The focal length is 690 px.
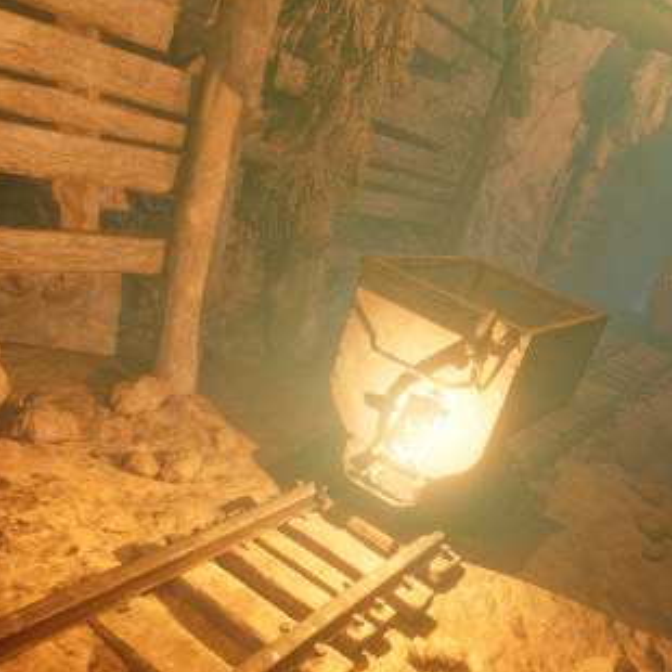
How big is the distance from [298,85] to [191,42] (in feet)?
2.67

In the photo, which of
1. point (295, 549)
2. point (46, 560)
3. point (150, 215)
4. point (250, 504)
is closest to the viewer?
point (46, 560)

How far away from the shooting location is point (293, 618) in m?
3.28

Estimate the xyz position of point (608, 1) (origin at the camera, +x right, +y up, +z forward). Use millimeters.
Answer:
(2659, 3176, 6860)

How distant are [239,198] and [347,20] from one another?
151 centimetres

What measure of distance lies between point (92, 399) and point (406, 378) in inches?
91.3

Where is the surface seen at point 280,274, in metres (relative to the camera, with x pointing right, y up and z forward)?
(-0.40, 0.46, 5.83)

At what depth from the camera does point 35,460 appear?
395cm

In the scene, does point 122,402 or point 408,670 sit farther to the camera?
point 122,402

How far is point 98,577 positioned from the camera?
290cm

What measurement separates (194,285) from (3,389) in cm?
133

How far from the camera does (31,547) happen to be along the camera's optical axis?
3.14m

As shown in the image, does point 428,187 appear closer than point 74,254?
No

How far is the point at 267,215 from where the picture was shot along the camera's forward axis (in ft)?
19.4

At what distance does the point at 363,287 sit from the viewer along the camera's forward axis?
3.75 meters

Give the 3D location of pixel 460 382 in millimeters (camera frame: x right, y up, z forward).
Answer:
(634, -245, 3406)

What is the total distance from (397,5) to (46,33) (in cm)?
250

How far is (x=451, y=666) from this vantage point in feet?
10.4

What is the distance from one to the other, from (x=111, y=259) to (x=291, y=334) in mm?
1728

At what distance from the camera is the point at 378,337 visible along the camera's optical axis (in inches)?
147

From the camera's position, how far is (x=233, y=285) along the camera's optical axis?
5.86 meters

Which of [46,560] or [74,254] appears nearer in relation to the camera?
[46,560]

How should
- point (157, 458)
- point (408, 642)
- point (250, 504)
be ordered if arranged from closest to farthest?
point (408, 642) < point (250, 504) < point (157, 458)
